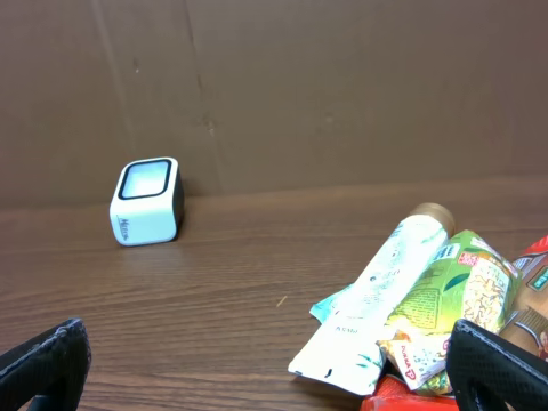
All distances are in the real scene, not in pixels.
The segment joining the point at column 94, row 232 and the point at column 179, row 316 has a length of 11.2 in.
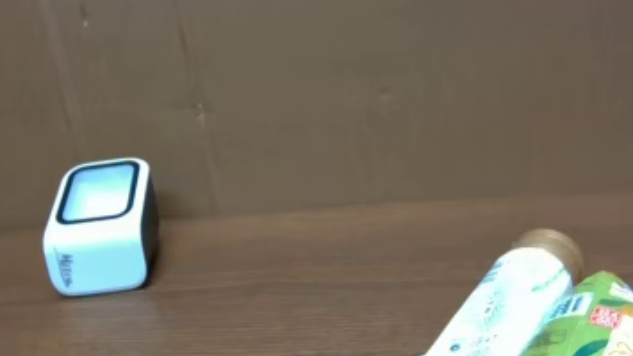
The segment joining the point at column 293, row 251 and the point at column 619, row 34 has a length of 14.0 in.
